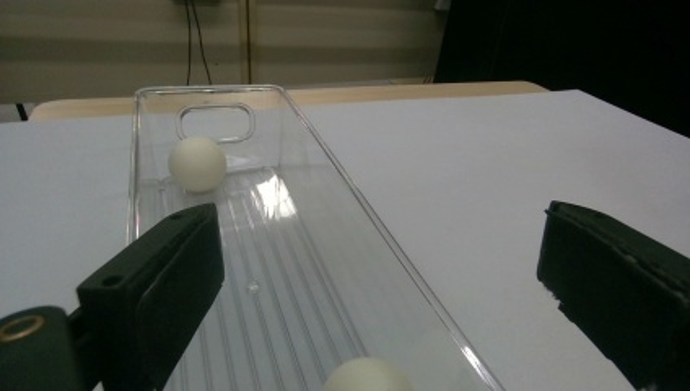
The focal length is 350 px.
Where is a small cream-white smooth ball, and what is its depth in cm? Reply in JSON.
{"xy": [197, 157], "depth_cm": 25.6}
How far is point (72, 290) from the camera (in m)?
0.20
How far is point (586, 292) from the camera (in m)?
0.07
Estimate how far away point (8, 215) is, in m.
0.23
